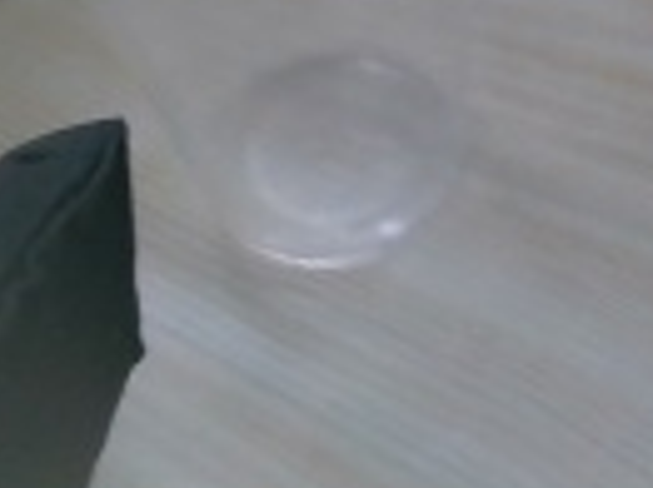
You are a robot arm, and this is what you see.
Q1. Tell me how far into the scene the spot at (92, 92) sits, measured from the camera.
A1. Its depth is about 21.7 cm.

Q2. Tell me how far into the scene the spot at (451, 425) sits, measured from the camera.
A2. Its depth is about 17.3 cm.

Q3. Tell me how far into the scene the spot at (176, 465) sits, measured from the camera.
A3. Its depth is about 17.7 cm.

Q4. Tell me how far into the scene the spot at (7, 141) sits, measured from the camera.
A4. Its depth is about 21.4 cm.

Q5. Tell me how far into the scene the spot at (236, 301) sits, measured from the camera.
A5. Its depth is about 18.9 cm.

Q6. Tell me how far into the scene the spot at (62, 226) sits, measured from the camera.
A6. Its depth is about 8.5 cm.

